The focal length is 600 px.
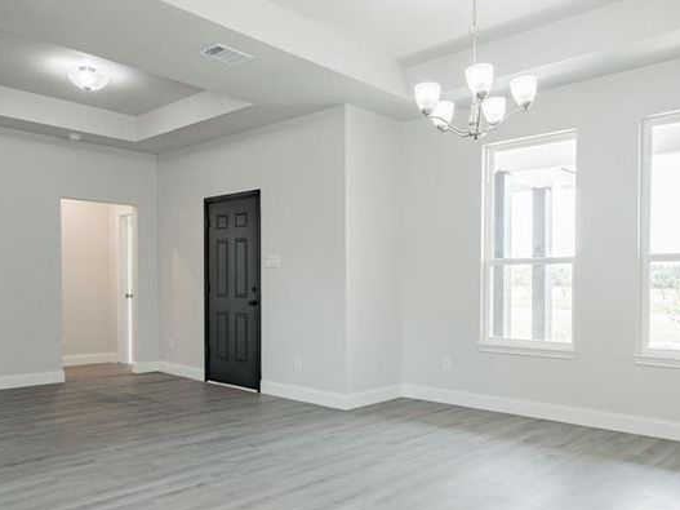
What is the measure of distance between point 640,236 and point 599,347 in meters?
0.96

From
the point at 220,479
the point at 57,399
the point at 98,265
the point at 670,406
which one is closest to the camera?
the point at 220,479

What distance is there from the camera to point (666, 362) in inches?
173

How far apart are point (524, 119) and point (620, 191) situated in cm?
114

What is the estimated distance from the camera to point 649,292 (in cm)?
458

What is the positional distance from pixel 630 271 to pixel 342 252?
8.39ft

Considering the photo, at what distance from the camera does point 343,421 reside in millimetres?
5112

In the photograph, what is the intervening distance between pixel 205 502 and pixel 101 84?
14.2 ft

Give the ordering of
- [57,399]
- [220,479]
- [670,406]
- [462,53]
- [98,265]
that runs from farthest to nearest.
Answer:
[98,265], [57,399], [462,53], [670,406], [220,479]

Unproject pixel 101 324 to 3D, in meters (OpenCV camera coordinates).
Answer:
(-3.60, 1.08, 9.39)

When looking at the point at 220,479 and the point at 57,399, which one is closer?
the point at 220,479

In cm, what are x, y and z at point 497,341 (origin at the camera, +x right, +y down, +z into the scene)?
(149, 82, 550)

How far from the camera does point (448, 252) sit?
589 centimetres

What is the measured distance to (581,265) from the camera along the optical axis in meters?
4.92

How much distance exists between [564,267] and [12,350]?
609cm

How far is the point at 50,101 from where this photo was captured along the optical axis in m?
6.92

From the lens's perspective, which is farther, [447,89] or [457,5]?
[447,89]

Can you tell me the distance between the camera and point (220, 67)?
16.2ft

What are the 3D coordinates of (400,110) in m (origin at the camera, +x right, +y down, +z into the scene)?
(0.61, -1.41, 5.94)

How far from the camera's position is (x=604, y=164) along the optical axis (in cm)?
481

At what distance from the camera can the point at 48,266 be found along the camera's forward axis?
24.4 ft

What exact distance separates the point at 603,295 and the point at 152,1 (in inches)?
153

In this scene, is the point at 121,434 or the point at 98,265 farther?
the point at 98,265
